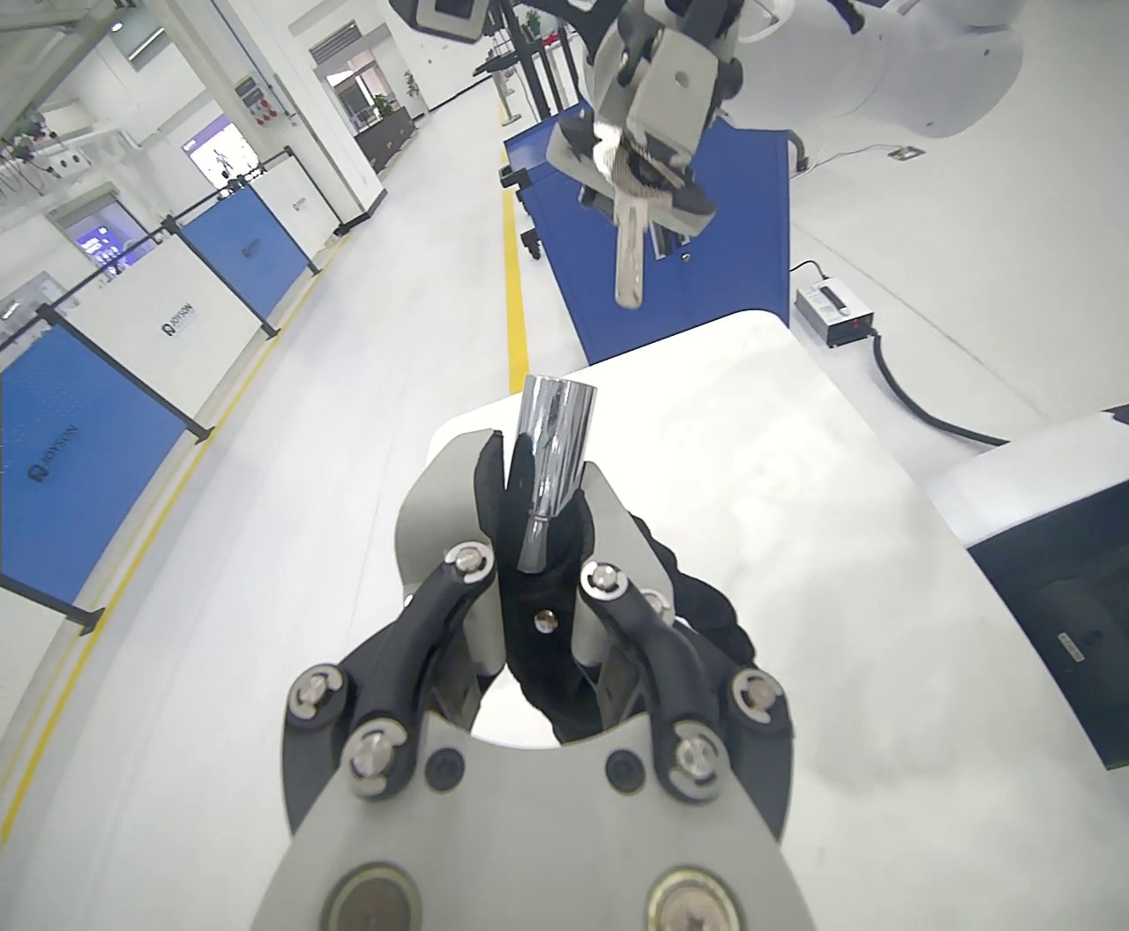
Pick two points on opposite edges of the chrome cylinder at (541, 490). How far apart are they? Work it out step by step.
Real size ≈ 5.0 cm
Endpoints: (528, 567), (561, 377)
Size in the image = √((561 − 528)² + (567 − 377)²) = 193 px
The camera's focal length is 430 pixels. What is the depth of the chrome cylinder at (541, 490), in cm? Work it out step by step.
Distance from the camera = focal length × real size / size in the image = 430 × 5.0 / 193 = 11.1 cm
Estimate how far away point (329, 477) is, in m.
1.99
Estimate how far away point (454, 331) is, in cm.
240.5
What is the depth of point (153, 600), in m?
1.98
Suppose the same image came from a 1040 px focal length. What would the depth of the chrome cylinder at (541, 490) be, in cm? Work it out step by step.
Distance from the camera = focal length × real size / size in the image = 1040 × 5.0 / 193 = 26.9 cm
